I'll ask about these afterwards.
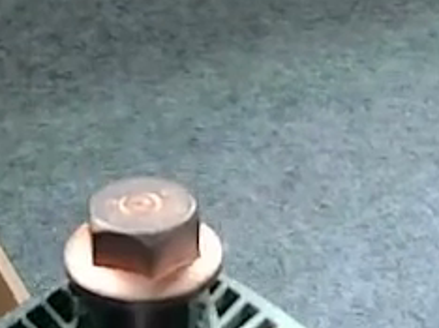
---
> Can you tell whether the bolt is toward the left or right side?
Left.
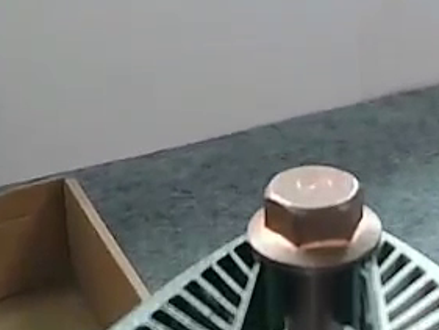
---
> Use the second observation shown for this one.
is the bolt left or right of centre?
Right.
